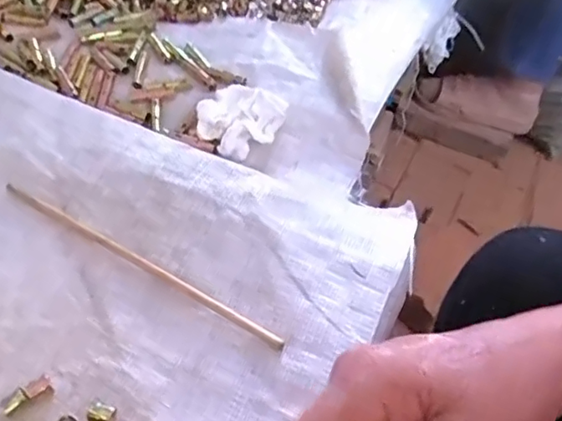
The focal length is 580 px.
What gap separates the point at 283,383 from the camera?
0.309m

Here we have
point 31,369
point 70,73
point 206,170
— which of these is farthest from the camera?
point 70,73

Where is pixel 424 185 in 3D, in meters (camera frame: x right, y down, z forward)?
(0.322, -0.057, 1.317)

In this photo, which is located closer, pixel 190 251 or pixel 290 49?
pixel 190 251

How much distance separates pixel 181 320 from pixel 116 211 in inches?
3.62

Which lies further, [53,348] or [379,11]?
[379,11]

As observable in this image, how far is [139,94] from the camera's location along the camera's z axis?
0.483m

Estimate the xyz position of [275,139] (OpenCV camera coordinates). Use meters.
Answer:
(-0.004, -0.056, 0.459)

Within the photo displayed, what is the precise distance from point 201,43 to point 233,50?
0.031 meters

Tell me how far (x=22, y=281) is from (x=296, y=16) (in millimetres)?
374

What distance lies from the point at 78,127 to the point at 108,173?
5.8cm

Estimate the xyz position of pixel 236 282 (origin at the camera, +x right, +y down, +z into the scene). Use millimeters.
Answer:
(-27, 43, 347)

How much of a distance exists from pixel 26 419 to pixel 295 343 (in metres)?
0.146

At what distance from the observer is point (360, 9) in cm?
60.7

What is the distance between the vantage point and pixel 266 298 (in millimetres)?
339

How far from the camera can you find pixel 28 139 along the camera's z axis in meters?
0.410

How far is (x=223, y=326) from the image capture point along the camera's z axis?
0.328 metres

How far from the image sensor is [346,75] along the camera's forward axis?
18.90 inches

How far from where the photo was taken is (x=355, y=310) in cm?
33.4

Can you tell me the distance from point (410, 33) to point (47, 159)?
0.357 meters

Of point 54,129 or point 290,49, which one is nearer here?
point 54,129

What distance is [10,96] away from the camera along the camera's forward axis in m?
0.446

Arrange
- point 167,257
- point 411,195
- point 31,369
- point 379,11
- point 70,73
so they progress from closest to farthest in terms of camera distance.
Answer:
point 31,369 < point 167,257 < point 70,73 < point 379,11 < point 411,195
